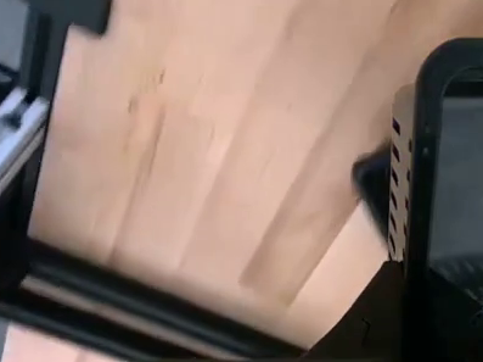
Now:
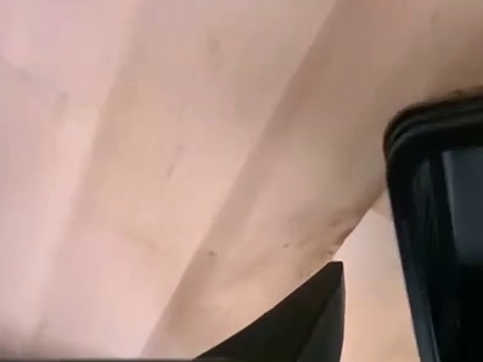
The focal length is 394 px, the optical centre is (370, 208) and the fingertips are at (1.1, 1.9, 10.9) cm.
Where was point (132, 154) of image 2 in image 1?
[245, 160]
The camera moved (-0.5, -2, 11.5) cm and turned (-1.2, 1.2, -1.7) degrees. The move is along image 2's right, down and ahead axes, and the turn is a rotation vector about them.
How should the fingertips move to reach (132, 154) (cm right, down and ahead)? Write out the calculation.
In image 1: (245, 160)
Lens distortion: small
Corrected for the turn = (245, 160) rotated by (1.2, -1.2, 1.7) degrees = (237, 147)
Disparity in x = 237 - 132 = 105 px
Pixels from centre = 237 - 370 = -133 px
Depth = (focal length · move right - pixels from centre · move ahead) / disparity = (394 · (-0.5) - (-133) · 11.5) / 105 = (-197 - (-1529.5)) / 105 = 1332.5 / 105 = 12.7 cm
Right of the camera = (x - centre x) · depth / focal length = (132 - 370) · 12.7 / 394 = -7.7 cm
Down from the camera = (y - centre y) · depth / focal length = (154 - 208) · 12.7 / 394 = -1.7 cm
From the fingertips = (right, down, depth) - fingertips = (-7.7, -1.7, 12.7) - (1.1, 1.9, 10.9) = (-8.8, -3.6, 1.8) cm
Between the fingers? no
